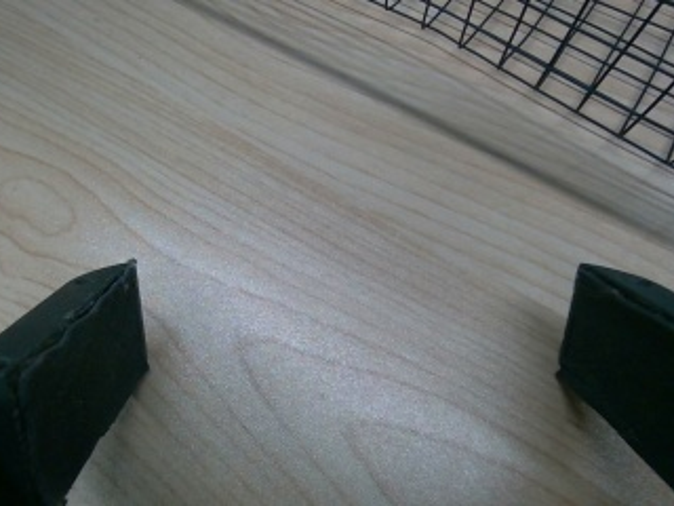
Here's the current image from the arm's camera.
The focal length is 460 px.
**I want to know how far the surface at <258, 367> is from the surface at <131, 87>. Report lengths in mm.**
92 mm

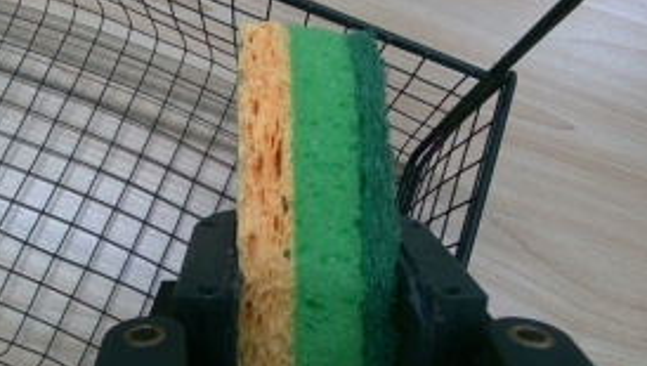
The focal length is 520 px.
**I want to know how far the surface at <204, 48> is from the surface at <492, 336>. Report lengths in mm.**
194 mm

